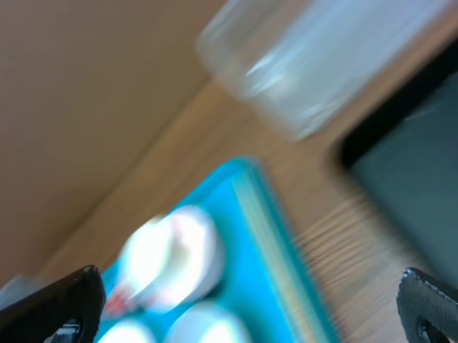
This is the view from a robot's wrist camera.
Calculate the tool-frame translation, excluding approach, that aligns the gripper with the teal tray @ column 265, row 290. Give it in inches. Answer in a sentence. To face the teal tray @ column 265, row 290 head-on, the hand should translate 0.7 inches right and 7.4 inches down.
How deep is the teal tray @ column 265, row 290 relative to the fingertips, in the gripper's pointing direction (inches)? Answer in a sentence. The axial distance from the jaws to the teal tray @ column 265, row 290 is 7.1 inches.
